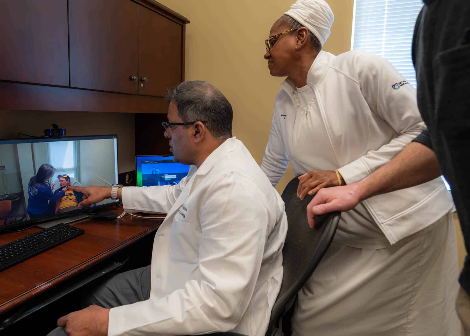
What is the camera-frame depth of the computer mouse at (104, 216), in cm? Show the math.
Opposite edges: (92, 216), (117, 216)
Physical span parallel to the image plane ≈ 12.7 cm
Apparent span = 117 - 92 = 25 px
Focal length ≈ 340 px
Depth = focal length * physical span / apparent span = 340 * 12.7 / 25 = 172.7 cm
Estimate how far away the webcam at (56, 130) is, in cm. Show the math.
Opposite edges: (44, 130), (66, 130)
Physical span parallel to the image plane ≈ 10.8 cm
Apparent span = 66 - 44 = 22 px
Depth = focal length * physical span / apparent span = 340 * 10.8 / 22 = 166.9 cm
